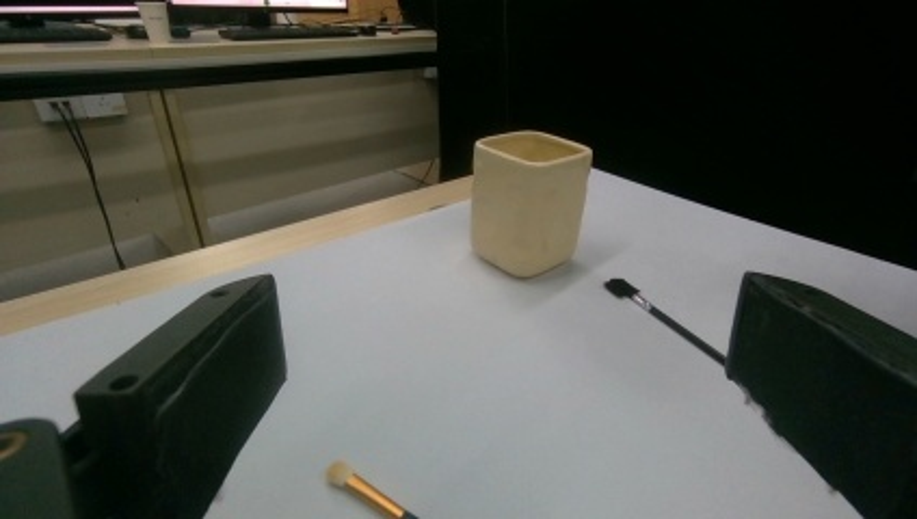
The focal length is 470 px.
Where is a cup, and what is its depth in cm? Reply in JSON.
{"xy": [533, 167], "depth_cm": 36.5}
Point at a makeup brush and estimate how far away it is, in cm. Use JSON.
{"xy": [344, 478], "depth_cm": 24.3}
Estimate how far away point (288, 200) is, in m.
1.613
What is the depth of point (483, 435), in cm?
27.5
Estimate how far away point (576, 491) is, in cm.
24.5
